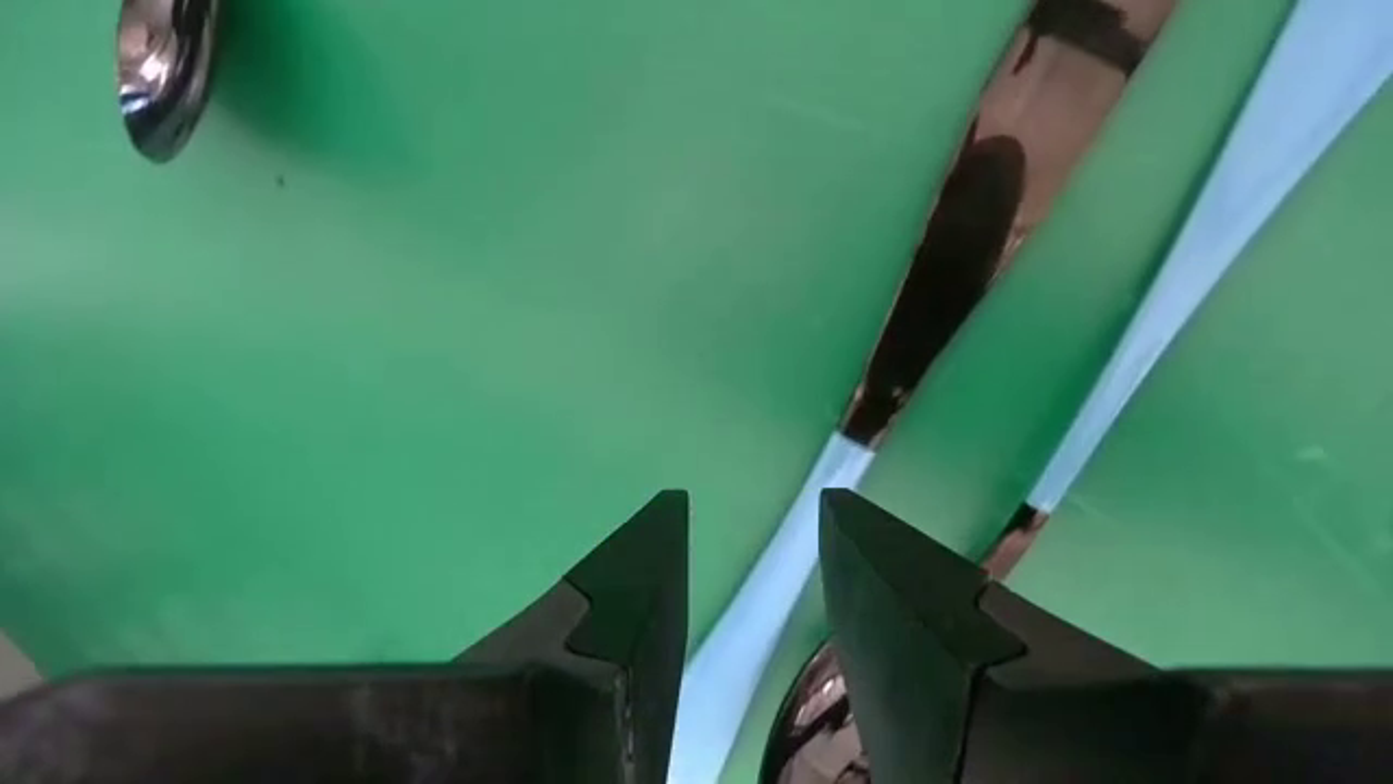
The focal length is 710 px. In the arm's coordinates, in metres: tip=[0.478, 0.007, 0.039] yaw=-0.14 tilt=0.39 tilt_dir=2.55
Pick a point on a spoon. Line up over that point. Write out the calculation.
Spoon: at (166, 31)
Spot straight below the gripper: (816, 460)
Error right in the picture ≈ -0.130 m
Error up in the picture ≈ 0.088 m
Picture right, in the arm's axes = (cos(yaw), sin(yaw)) = (cos(-0.14), sin(-0.14)) = (0.990, -0.140)
Picture up, in the arm's axes = (-sin(yaw), cos(yaw)) = (0.140, 0.990)
Move = error right × picture right + error up × picture up = -0.130 × (0.990, -0.140) + 0.088 × (0.140, 0.990) = (-0.116, 0.105) m
New position = tip + move = (0.478, 0.007) + (-0.116, 0.105) = (0.362, 0.112) m
Length of the move = √((-0.116)² + 0.105²) = 0.156 m
Lined up already (within 0.02 m)? 0.156 ≥ 0.02, so no
